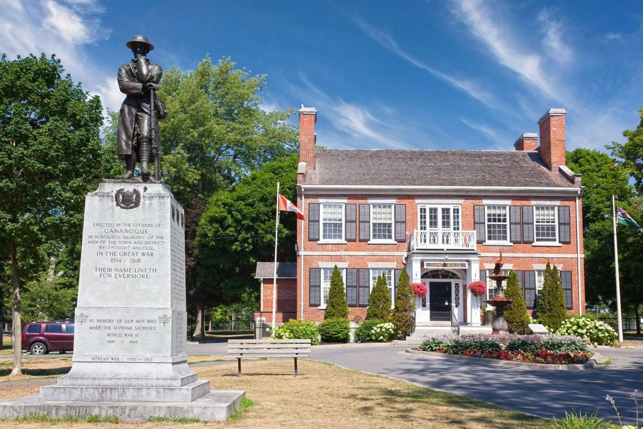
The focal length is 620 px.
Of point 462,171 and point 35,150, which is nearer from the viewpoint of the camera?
point 35,150

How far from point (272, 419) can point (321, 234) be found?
23.1 metres

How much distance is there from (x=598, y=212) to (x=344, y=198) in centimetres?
2216

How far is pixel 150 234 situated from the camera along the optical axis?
9.48 m

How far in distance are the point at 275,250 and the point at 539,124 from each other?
1667 cm

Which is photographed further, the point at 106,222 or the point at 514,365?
the point at 514,365

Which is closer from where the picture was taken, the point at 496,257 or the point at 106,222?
the point at 106,222

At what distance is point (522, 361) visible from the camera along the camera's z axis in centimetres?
1641

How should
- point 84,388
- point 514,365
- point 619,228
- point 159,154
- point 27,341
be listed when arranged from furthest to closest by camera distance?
point 619,228 → point 27,341 → point 514,365 → point 159,154 → point 84,388

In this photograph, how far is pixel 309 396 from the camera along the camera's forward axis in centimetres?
1030

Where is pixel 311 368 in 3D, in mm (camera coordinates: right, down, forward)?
(-254, 3766, 15258)

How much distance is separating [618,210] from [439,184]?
8.45 m

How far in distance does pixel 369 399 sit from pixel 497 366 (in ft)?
23.9

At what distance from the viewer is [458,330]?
26.4m

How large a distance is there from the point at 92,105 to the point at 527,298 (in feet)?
73.4

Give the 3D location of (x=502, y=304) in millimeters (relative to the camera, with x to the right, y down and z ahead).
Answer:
(6379, 3169, 21938)

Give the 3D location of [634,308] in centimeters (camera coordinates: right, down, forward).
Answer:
(2148, 644, 4275)

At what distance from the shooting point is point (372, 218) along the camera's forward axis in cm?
3148

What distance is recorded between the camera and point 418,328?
28797 mm

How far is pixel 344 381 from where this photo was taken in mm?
12258

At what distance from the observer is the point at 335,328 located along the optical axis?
27688 mm

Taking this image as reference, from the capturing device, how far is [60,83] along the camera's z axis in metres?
17.5

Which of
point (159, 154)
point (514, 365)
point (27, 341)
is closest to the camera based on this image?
point (159, 154)
